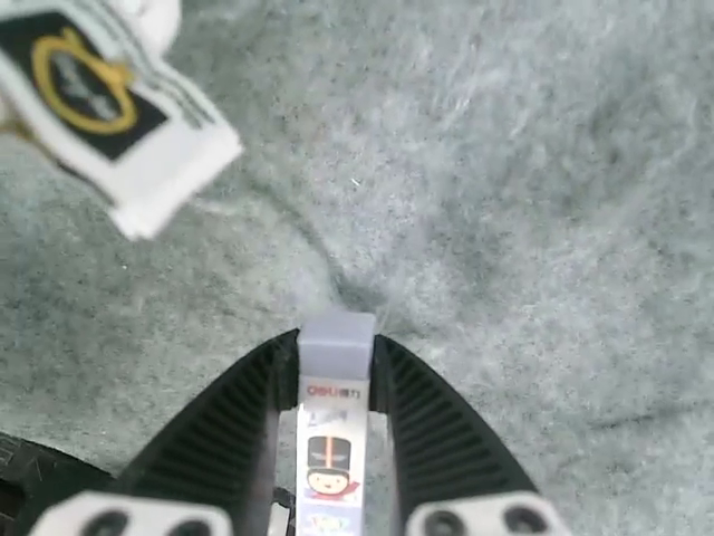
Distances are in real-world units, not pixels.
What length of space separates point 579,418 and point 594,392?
0.64 inches

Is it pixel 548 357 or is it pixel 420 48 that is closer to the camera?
pixel 420 48

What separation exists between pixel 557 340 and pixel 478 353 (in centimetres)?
3.4

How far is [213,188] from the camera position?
18.8cm

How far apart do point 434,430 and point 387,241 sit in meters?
0.11

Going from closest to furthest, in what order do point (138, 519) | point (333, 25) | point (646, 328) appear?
point (138, 519)
point (333, 25)
point (646, 328)

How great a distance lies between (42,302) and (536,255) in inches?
8.15

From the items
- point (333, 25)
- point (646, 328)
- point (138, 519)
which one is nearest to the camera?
point (138, 519)

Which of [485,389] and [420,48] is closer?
[420,48]

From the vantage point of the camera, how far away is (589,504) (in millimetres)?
269

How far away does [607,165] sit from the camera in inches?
7.07

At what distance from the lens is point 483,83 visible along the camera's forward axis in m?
0.17

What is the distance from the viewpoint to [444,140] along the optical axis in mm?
177

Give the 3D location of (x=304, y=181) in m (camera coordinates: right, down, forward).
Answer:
(-0.023, -0.032, 0.186)

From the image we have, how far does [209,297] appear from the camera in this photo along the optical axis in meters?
0.21

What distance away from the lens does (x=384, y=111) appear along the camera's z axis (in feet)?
0.57

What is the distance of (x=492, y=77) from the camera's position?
16.6 centimetres

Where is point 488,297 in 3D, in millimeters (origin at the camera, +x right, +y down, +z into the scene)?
(50, 12, 207)

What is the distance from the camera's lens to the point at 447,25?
0.522 ft

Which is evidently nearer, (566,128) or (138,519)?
(138,519)

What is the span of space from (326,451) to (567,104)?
13.5cm

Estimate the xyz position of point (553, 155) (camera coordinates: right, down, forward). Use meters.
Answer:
(0.066, -0.040, 0.178)
